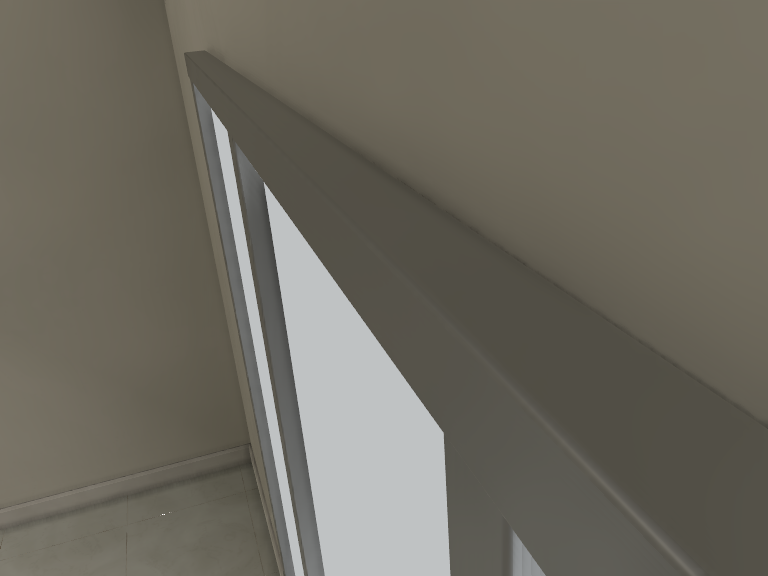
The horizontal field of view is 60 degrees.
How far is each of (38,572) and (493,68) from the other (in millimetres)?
3100

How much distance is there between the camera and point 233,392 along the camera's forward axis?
9.995ft

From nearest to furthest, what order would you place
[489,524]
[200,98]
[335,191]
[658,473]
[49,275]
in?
1. [658,473]
2. [489,524]
3. [335,191]
4. [200,98]
5. [49,275]

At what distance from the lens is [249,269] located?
103.1 centimetres

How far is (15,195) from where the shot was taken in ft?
8.038

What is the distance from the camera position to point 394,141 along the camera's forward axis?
292mm

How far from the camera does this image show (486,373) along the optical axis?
150mm

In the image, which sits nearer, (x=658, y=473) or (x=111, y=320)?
(x=658, y=473)

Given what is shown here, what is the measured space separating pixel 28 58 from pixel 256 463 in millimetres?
1852

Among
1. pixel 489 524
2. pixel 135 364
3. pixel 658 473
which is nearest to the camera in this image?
pixel 658 473

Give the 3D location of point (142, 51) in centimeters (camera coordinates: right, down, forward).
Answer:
(-87.4, -85.6, 240.9)

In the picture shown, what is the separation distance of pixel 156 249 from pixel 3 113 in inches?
28.04

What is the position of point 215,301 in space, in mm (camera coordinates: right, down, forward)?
(-723, 58, 2855)

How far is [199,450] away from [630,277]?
3180 millimetres

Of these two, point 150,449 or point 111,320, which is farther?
point 150,449

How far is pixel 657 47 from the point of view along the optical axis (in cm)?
13.0

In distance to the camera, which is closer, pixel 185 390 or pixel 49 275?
pixel 49 275

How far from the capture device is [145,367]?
286.3 cm

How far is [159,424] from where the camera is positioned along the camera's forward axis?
2.986 metres

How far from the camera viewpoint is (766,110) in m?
0.110

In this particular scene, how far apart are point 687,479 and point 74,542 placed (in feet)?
10.478

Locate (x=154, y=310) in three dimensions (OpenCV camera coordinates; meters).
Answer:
(-0.959, 0.094, 2.782)

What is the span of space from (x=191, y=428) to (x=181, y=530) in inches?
17.54
